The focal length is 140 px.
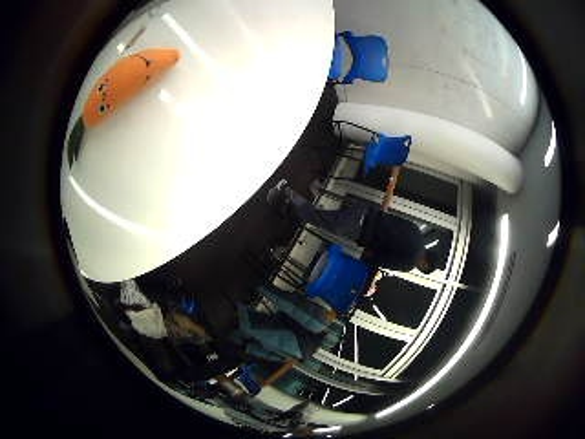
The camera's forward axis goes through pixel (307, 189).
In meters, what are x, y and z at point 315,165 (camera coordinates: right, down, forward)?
(0.098, -0.291, 1.986)

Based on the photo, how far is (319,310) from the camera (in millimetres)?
781

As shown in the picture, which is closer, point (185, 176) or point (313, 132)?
point (185, 176)

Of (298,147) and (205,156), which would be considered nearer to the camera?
(205,156)

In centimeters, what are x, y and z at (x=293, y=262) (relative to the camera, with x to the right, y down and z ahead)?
(-24.0, 121.3, 196.3)

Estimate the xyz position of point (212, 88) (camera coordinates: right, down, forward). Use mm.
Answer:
(-149, -151, 154)

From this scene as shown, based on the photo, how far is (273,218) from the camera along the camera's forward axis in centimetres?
154.3

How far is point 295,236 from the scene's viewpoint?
205.8 centimetres

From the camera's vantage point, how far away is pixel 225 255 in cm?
108.0

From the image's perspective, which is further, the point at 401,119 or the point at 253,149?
the point at 401,119

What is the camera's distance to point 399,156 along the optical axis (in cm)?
102.6

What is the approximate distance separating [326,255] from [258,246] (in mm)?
821

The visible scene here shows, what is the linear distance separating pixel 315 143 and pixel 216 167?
5.616ft

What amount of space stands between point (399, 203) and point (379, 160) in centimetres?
126.6

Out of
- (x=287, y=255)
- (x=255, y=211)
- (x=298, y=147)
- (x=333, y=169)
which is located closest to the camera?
(x=255, y=211)

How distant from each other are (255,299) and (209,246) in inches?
50.59

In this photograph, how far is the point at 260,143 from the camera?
0.265 m

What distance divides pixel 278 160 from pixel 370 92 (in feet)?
6.053

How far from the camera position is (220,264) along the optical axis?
1040mm

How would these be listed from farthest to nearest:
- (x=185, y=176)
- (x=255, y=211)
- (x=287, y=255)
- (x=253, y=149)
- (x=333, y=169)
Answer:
(x=333, y=169) → (x=287, y=255) → (x=255, y=211) → (x=253, y=149) → (x=185, y=176)

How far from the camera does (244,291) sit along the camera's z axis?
4.459 feet

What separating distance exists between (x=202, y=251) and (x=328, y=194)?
176.4 cm

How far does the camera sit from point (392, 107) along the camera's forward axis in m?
1.437
